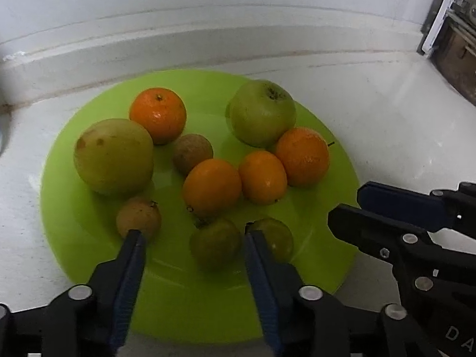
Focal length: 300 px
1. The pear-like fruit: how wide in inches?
1.9 in
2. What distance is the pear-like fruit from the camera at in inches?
6.1 in
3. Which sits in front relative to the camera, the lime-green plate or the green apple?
The lime-green plate
